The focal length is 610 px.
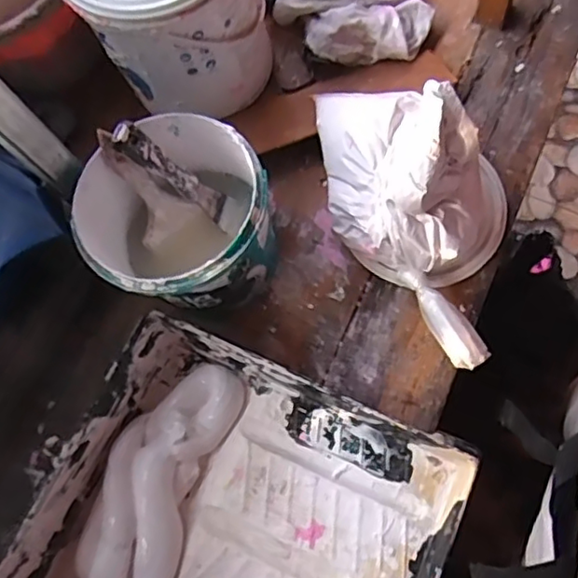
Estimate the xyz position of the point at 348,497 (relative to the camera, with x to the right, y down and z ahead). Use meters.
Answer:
(0.057, 0.193, 0.590)

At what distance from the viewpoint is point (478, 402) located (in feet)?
4.321

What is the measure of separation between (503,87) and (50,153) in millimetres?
514

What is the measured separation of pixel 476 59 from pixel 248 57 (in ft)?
0.929

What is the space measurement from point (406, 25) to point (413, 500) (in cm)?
54.4

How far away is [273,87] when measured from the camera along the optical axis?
74.8cm

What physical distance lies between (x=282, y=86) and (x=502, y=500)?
3.297 feet

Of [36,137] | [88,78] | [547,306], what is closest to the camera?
[36,137]

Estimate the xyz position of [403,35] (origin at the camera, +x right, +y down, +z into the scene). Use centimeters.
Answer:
(13.8, -30.6, 69.6)

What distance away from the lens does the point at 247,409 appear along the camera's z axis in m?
0.628

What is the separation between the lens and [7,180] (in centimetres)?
68.2

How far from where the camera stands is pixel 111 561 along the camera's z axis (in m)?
0.592

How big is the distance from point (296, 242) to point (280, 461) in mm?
229

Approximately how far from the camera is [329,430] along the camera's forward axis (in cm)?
61.0

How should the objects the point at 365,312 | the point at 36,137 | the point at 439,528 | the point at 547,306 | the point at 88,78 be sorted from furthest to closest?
1. the point at 547,306
2. the point at 88,78
3. the point at 365,312
4. the point at 439,528
5. the point at 36,137

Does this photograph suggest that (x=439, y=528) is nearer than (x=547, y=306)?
Yes

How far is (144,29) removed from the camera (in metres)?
0.565

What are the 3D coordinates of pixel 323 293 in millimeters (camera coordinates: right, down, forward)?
(39, 3, 661)

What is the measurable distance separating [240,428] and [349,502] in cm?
12.7

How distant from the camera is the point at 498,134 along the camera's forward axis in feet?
2.245

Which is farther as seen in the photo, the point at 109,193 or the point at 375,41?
the point at 375,41

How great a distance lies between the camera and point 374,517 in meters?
0.585

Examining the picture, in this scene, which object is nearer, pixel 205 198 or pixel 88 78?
pixel 205 198
